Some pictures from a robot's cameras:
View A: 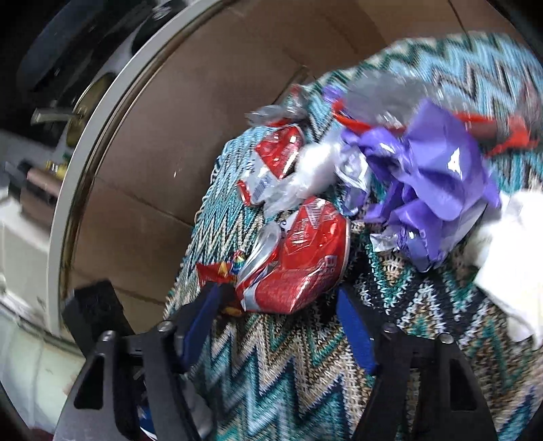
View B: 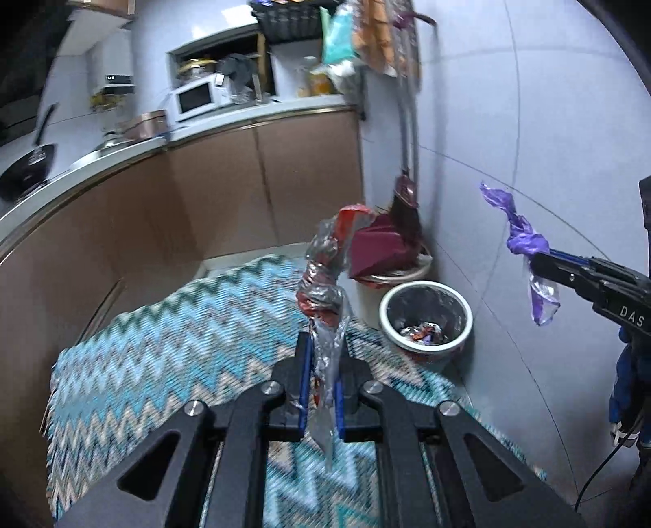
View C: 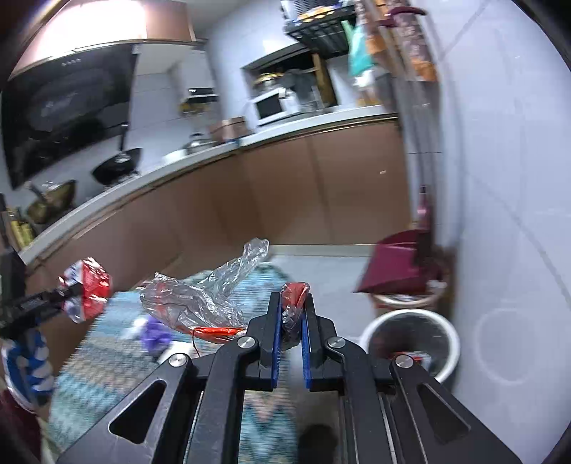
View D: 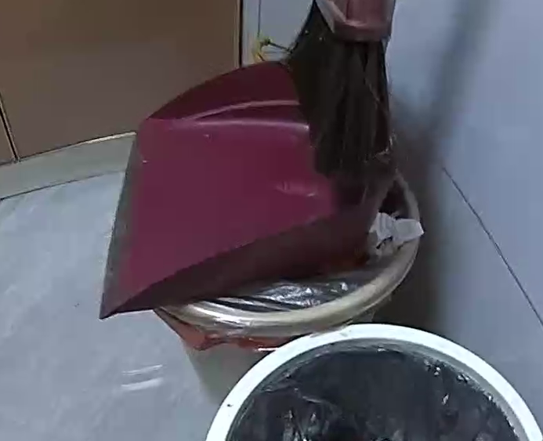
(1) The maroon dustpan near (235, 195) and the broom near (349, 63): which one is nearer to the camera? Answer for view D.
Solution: The broom
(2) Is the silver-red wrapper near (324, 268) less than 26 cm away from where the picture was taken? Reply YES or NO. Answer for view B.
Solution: YES
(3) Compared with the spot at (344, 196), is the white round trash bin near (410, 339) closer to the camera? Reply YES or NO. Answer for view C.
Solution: YES
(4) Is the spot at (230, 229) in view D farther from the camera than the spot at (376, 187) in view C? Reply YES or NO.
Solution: NO
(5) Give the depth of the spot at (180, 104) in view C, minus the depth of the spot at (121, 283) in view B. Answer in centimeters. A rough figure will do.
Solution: 70 cm
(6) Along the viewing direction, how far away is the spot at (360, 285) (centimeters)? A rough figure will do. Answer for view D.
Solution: 37 cm
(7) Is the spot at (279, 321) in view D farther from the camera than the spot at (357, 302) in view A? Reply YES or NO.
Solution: YES
